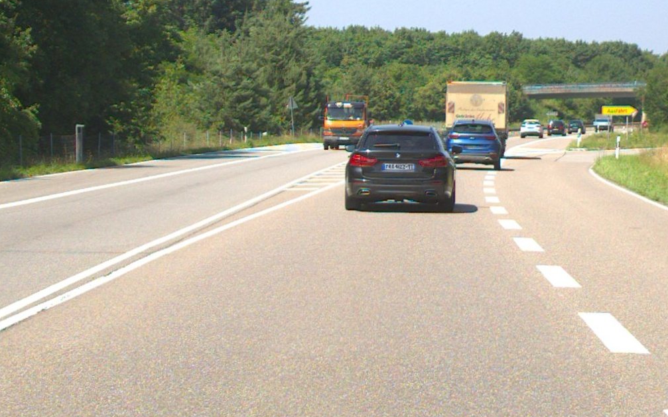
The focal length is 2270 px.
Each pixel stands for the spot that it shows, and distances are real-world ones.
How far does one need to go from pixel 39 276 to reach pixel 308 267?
295cm

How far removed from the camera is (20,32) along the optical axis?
2974 inches

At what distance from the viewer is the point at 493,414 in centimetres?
1175

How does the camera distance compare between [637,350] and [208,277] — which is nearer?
[637,350]

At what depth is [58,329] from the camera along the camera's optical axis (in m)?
16.1

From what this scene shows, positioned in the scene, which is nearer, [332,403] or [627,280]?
[332,403]

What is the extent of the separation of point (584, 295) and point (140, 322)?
15.1ft

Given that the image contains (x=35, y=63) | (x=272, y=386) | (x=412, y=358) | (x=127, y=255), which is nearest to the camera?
(x=272, y=386)

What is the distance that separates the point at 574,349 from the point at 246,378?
8.98ft

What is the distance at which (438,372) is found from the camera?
44.3ft

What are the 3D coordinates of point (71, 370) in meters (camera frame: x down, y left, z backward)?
(0.95, 1.55, -13.52)

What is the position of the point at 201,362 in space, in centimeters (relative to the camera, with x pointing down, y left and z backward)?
(94, 81, -1403)

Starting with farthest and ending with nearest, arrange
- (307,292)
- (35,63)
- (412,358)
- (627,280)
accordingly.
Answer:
1. (35,63)
2. (627,280)
3. (307,292)
4. (412,358)

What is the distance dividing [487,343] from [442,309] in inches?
108

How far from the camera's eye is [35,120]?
79438mm

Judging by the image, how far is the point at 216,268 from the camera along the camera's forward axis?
22.6 metres

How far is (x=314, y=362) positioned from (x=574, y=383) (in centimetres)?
188

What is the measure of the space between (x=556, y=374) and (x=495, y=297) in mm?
5805

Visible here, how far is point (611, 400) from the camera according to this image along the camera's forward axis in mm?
12289

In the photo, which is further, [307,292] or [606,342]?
[307,292]

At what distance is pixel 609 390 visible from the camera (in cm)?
1273

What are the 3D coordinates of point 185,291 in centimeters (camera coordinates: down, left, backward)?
(71, 128, -1970)

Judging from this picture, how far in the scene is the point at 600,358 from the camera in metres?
14.5
